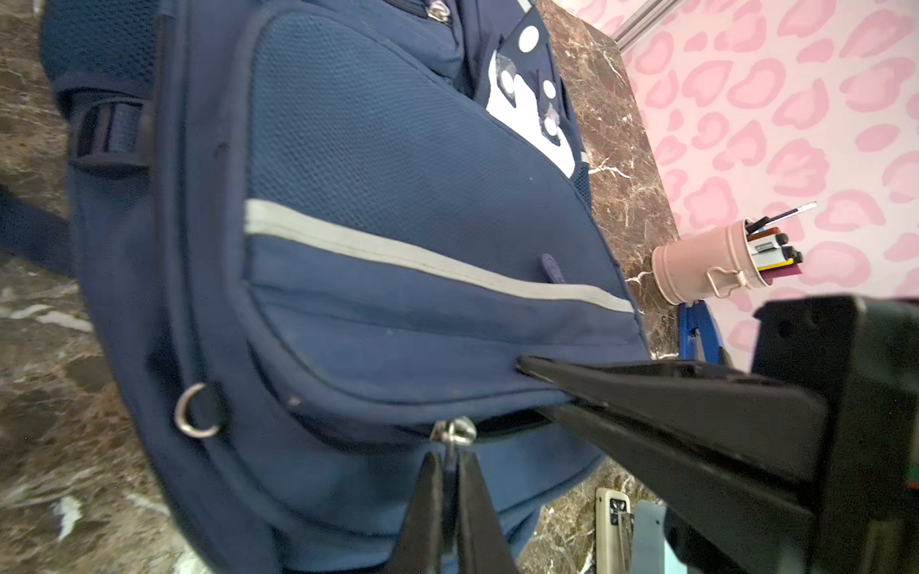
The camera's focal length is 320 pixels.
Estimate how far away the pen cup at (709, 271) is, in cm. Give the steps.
Physical size ≈ 8.7 cm
Edges: (699, 234), (717, 296)
Apparent size = sqrt((717 - 699)^2 + (296 - 234)^2) = 65 px
Distance = focal length * physical size / apparent size = 320 * 8.7 / 65 = 42.8 cm
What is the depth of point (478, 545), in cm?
6.1
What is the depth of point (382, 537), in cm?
10.1
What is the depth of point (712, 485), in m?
0.081
